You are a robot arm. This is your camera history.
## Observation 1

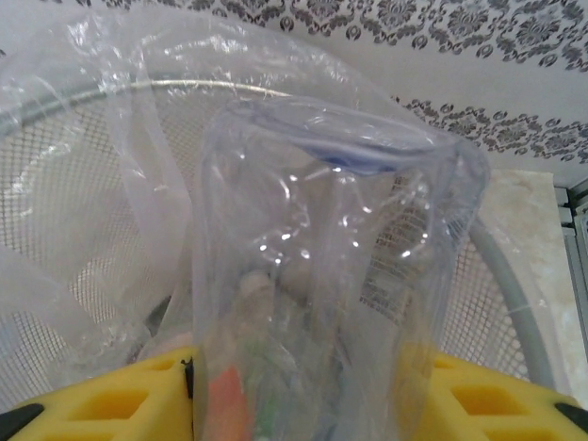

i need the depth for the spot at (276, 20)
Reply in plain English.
0.322 metres, roughly.
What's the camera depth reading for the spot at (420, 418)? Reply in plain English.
Roughly 0.070 metres from the viewpoint.
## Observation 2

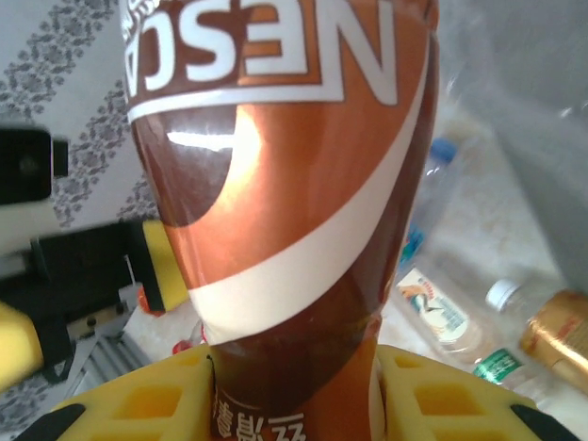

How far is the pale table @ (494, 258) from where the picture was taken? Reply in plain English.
Its depth is about 0.385 metres.
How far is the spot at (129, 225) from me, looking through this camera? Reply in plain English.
Its depth is about 0.235 metres.
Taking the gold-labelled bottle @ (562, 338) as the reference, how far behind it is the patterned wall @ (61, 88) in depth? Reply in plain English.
Approximately 0.368 metres.
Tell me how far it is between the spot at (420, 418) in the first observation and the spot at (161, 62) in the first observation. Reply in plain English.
I get 0.161 metres.
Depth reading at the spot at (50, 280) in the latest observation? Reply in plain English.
I'd estimate 0.199 metres.
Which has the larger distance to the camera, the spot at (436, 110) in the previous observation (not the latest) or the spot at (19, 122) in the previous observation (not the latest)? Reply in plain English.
The spot at (436, 110) in the previous observation (not the latest).
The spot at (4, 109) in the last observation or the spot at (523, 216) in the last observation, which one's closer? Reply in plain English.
Looks like the spot at (523, 216) in the last observation.
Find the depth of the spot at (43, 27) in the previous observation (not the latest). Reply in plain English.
The depth is 0.355 metres.
